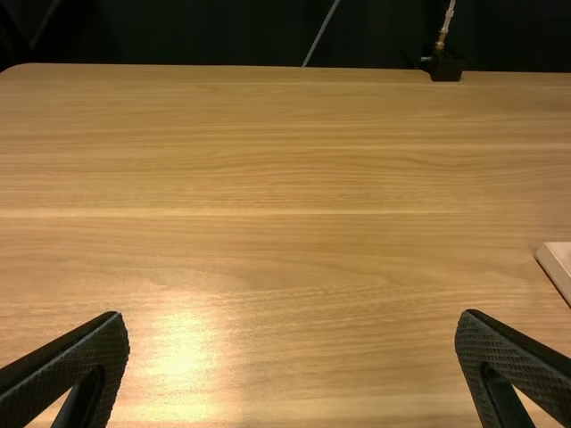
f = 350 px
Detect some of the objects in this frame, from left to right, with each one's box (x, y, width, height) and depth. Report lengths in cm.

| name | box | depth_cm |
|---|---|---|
| light wooden board | [0, 65, 571, 363] | 28.2 |
| black clamp mount | [421, 0, 44, 82] | 53.6 |

